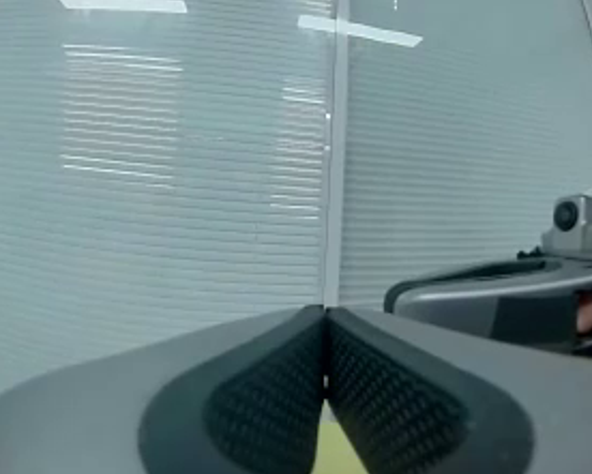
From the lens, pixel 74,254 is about 0.704 m away.
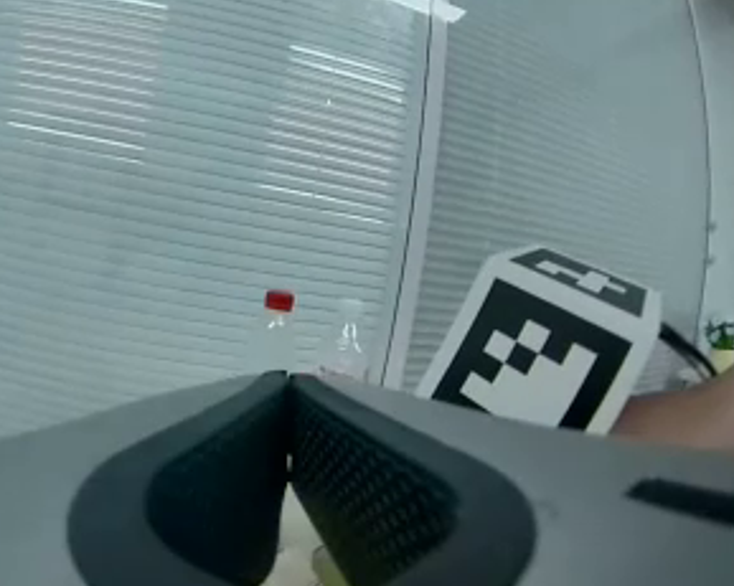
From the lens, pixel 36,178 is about 0.420 m away.
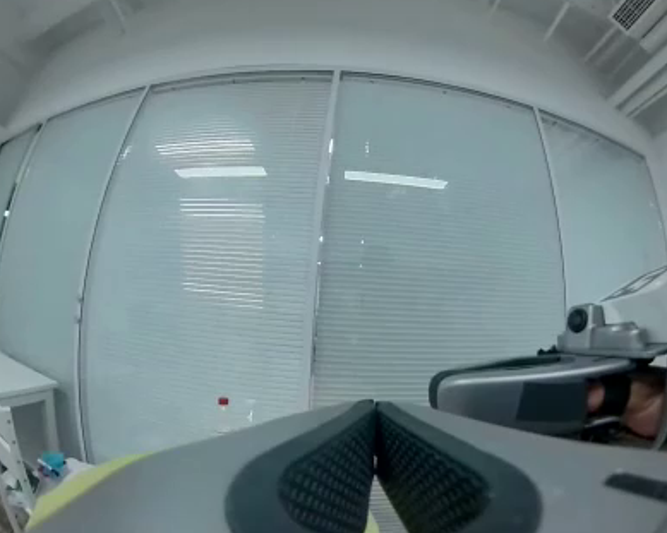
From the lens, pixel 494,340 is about 0.865 m away.
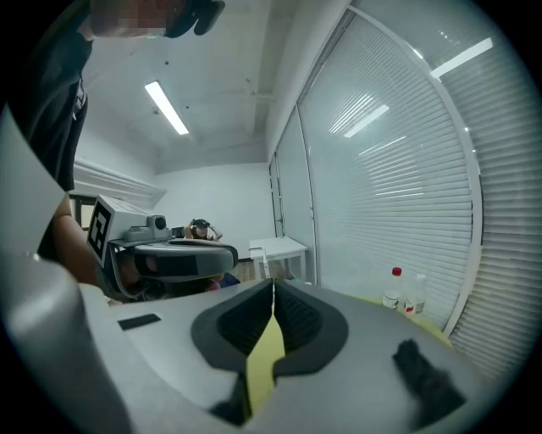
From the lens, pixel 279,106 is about 1.703 m away.
